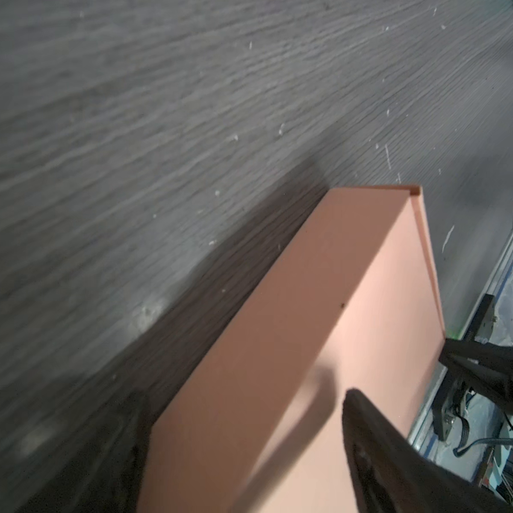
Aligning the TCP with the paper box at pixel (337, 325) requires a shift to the right.
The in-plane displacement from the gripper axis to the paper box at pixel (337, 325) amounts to 0.032 meters to the right and 0.023 meters up.
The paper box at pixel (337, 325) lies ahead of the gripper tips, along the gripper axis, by 0.013 meters.
